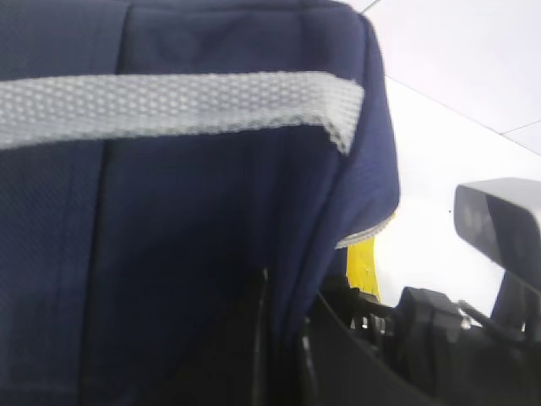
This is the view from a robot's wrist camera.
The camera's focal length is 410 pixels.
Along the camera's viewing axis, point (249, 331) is 83 millimeters out.
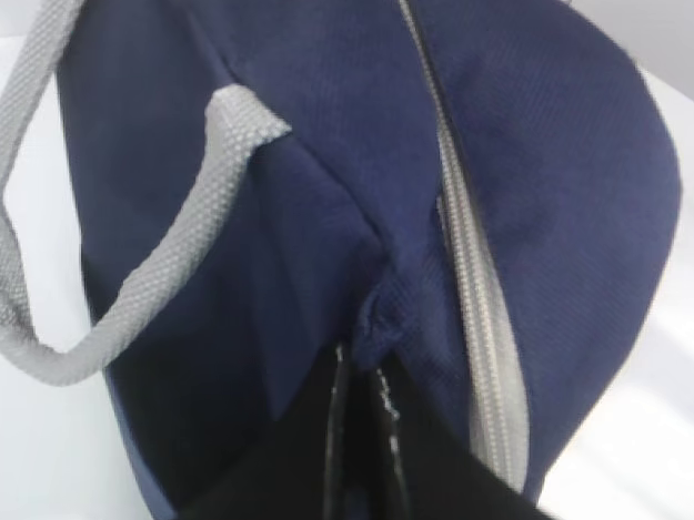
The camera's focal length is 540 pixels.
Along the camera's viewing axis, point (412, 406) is 91 millimeters out.
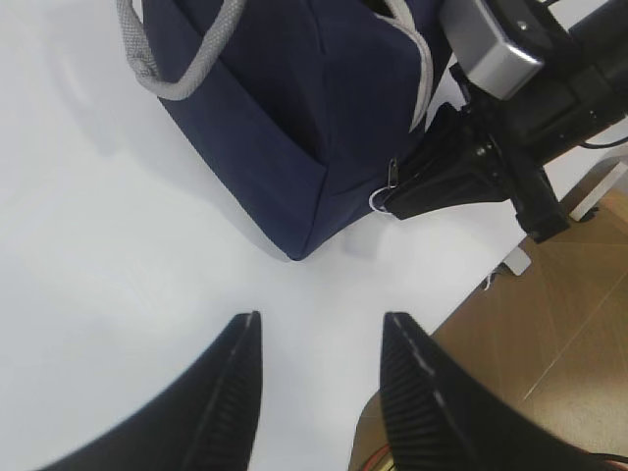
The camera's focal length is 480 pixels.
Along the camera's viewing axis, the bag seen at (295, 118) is 268 millimeters out.
